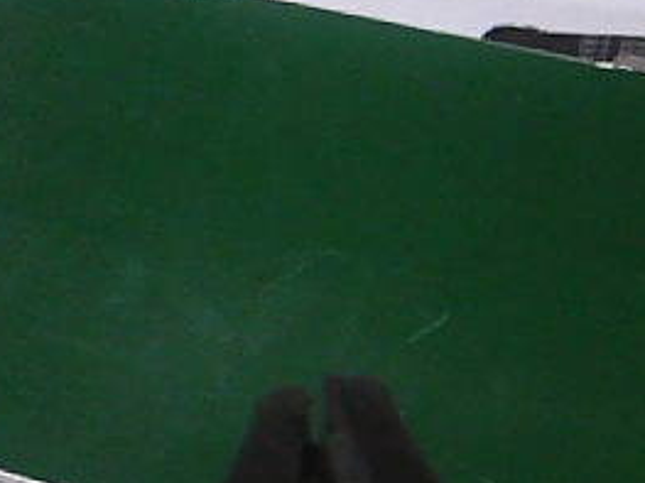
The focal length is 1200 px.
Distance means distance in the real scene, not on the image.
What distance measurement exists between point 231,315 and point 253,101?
0.062 m

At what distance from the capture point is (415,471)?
0.095 meters

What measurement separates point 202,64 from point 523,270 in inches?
4.14

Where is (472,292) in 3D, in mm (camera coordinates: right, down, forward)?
(37, 13, 303)

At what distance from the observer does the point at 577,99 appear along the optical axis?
32.5 centimetres

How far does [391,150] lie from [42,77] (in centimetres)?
10.0

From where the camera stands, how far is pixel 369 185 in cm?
31.6

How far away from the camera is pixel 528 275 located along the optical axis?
0.998 ft

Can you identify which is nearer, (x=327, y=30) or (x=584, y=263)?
(x=584, y=263)

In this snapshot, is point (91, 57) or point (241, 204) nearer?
point (241, 204)

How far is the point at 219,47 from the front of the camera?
1.101 feet

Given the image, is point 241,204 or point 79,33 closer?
point 241,204

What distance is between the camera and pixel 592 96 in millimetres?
325

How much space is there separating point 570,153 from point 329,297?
2.96 inches

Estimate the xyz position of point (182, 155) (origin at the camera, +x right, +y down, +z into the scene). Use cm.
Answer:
(-3.7, -2.3, 32.2)

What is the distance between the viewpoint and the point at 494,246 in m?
0.308

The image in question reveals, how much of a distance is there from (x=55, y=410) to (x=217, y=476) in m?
0.043

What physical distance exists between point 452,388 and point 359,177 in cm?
6.1

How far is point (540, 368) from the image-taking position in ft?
0.965

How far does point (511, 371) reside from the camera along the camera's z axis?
11.58 inches

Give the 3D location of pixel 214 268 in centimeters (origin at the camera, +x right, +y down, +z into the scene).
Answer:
(-2.7, 0.7, 30.8)
